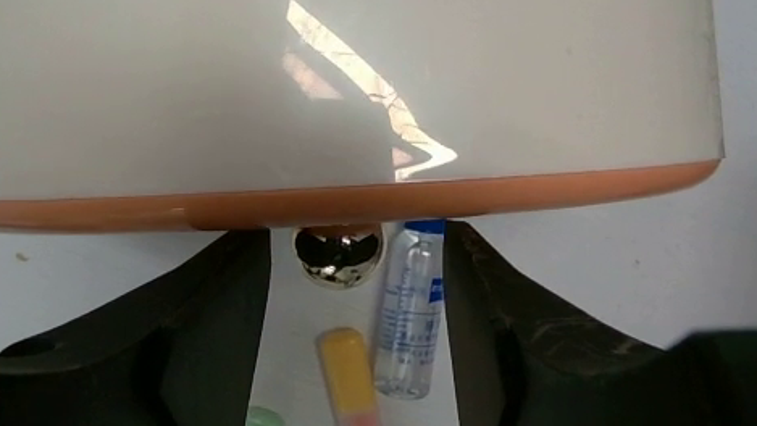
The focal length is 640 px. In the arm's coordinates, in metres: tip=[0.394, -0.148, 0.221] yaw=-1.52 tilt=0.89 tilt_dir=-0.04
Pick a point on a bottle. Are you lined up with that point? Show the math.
Bottle: pixel (412, 296)
Where the gripper would land if lowered straight down: (354, 235)
Error right in the picture ≈ 0.042 m
Error up in the picture ≈ -0.055 m
Picture right, in the arm's axes = (cos(yaw), sin(yaw)) = (cos(-1.52), sin(-1.52)) = (0.051, -0.999)
Picture up, in the arm's axes = (-sin(yaw), cos(yaw)) = (0.999, 0.051)
Move = error right × picture right + error up × picture up = 0.042 × (0.051, -0.999) + (-0.055) × (0.999, 0.051) = (-0.053, -0.045) m
Target = tip + move = (0.394, -0.148) + (-0.053, -0.045) = (0.341, -0.193) m
Distance to move = √((-0.053)² + (-0.045)²) = 0.070 m
Lined up (within 0.02 m)? 0.070 ≥ 0.02, so no
